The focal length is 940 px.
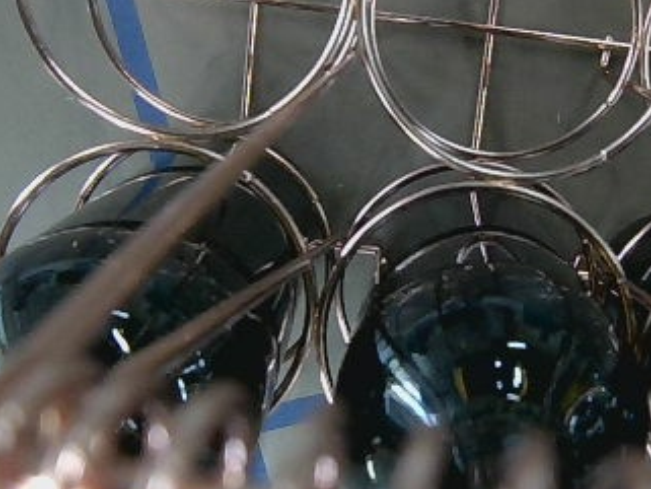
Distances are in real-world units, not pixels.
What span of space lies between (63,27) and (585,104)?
0.195 m

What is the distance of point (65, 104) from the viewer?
0.363 metres

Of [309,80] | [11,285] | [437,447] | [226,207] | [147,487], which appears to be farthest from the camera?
[309,80]

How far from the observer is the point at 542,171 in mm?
345

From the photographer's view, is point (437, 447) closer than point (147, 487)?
No

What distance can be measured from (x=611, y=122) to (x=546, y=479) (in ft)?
0.679

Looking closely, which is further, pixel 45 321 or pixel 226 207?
pixel 226 207

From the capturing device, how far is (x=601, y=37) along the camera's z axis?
33.6 centimetres

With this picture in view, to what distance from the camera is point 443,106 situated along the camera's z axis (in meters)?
0.348

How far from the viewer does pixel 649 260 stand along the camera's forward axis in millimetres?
306

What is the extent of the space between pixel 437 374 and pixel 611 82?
0.608 feet

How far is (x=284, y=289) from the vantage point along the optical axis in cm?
24.8

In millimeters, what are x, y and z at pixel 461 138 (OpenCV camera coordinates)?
(51, -40, 350)

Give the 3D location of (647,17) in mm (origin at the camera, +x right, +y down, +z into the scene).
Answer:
(110, -78, 308)

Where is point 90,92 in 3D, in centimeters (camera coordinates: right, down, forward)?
(-8.6, -5.7, 36.1)

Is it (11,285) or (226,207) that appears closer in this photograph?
(11,285)

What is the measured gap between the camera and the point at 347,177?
35.6 centimetres

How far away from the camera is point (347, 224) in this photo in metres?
0.360

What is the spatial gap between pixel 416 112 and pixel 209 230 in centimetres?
13.7

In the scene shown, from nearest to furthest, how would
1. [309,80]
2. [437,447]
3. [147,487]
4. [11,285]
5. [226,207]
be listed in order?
1. [147,487]
2. [437,447]
3. [11,285]
4. [226,207]
5. [309,80]

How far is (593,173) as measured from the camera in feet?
1.132

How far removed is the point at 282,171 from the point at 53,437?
21.2 cm

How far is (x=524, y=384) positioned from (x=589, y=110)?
18.3cm
